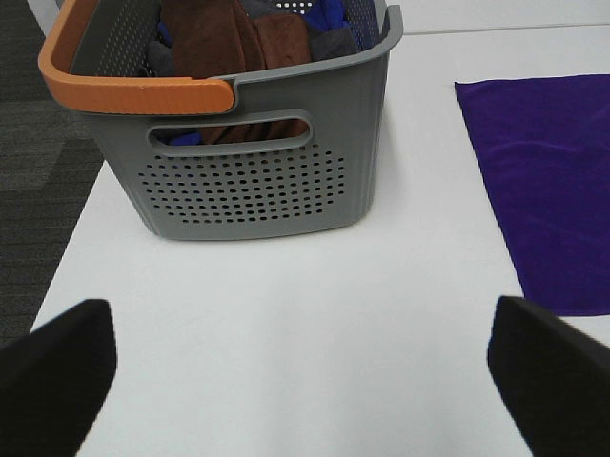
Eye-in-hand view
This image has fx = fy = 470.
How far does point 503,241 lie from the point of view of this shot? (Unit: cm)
45.8 centimeters.
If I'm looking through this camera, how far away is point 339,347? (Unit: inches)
Somewhere near 15.6 inches.
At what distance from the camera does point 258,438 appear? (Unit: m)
It's 0.354 meters away.
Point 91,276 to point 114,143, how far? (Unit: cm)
I get 15.8 centimeters.
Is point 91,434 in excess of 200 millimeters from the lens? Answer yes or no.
Yes.
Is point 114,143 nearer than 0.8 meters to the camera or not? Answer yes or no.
Yes.
